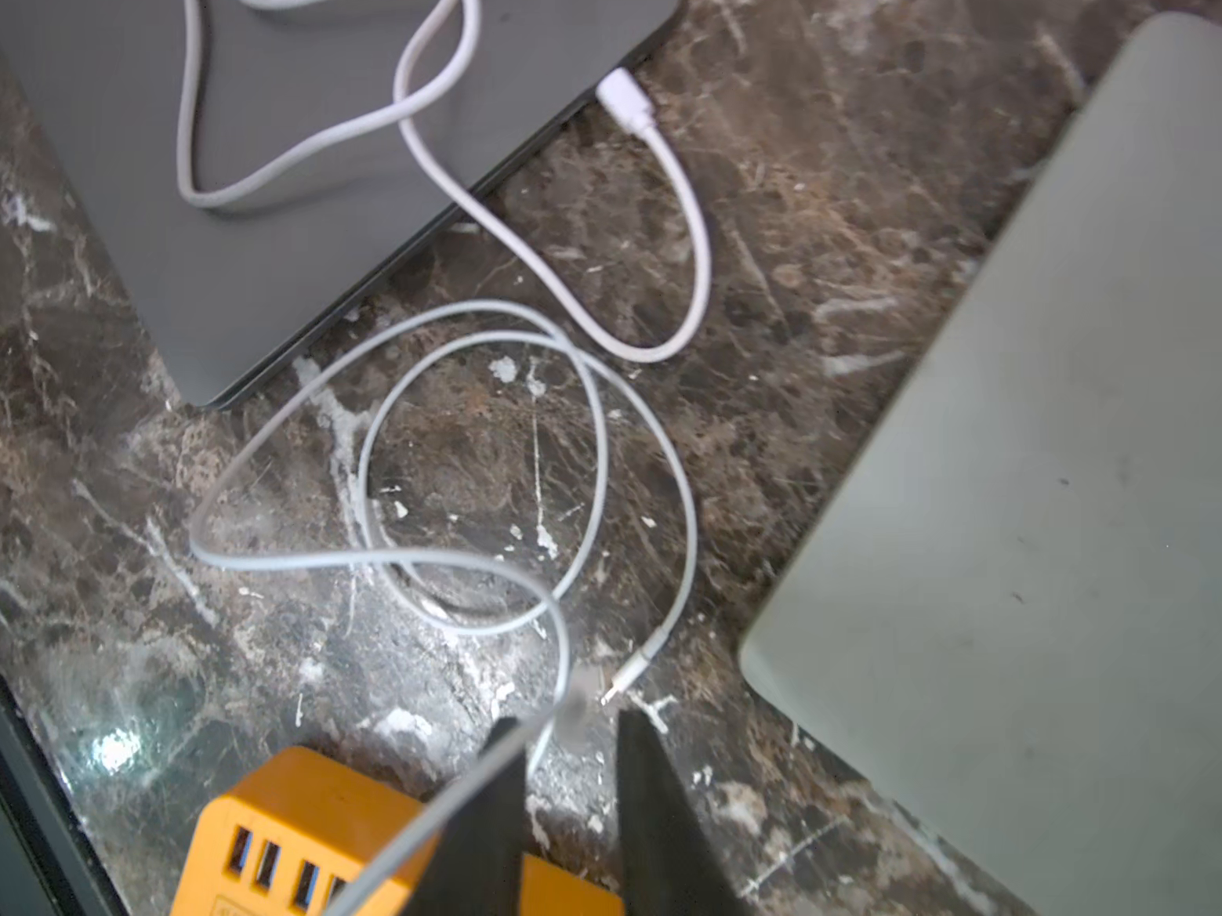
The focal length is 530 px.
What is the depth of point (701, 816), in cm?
15.6
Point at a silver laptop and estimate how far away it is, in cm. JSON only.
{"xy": [1039, 630], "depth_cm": 13.5}
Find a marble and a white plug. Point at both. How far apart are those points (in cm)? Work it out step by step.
Marble: at (867, 104), depth ≈ 17.0 cm
White plug: at (621, 95), depth ≈ 17.2 cm
Offset in the image plane ≈ 7.9 cm
Depth offset = 17.2 - 17.0 = 0.2 cm
Straight-line distance = √(offset in the image plane² + depth offset²) = √(7.9² + 0.2²) = 7.9 cm
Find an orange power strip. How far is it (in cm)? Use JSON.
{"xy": [302, 823], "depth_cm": 14.9}
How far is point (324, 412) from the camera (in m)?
0.190
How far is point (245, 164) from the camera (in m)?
0.189
